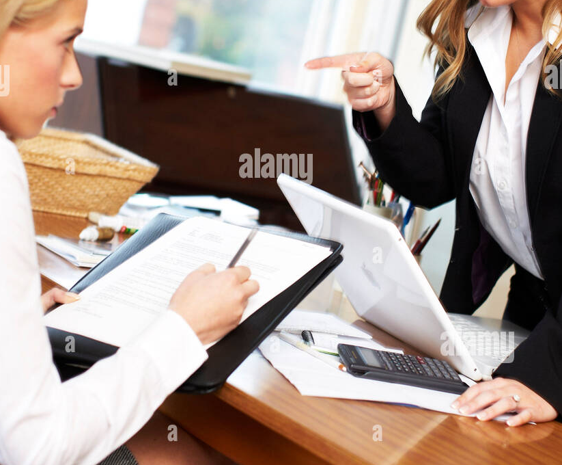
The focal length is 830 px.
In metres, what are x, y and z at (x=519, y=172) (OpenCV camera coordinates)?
(0.42, -0.11, 1.45)

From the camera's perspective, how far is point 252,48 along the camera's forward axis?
146 inches

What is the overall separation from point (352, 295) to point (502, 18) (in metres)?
0.58

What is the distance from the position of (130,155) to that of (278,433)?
1.25 m

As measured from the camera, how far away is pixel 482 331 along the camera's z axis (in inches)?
59.4

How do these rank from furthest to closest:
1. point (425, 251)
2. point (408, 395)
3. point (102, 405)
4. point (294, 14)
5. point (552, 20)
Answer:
point (294, 14) → point (425, 251) → point (552, 20) → point (408, 395) → point (102, 405)

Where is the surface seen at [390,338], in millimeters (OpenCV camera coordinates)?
(183, 176, 1392)

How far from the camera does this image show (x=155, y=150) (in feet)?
8.70

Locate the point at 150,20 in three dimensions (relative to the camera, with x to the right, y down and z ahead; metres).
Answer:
(-0.55, -0.89, 3.42)

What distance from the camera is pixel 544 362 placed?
1134 mm

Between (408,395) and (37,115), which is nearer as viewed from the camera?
(37,115)

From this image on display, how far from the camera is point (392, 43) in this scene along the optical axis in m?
3.69

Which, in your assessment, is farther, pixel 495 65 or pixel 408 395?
pixel 495 65

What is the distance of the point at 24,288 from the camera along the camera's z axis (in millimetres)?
782

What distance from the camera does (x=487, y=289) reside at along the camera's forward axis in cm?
166

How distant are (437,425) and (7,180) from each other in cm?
59

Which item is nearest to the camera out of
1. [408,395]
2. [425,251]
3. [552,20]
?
[408,395]

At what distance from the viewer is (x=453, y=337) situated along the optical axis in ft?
3.80

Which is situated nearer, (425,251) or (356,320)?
(356,320)

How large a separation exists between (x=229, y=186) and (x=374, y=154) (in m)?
1.25

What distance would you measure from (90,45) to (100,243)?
1.57 m

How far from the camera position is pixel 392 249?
3.67 feet

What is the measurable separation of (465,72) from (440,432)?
78cm
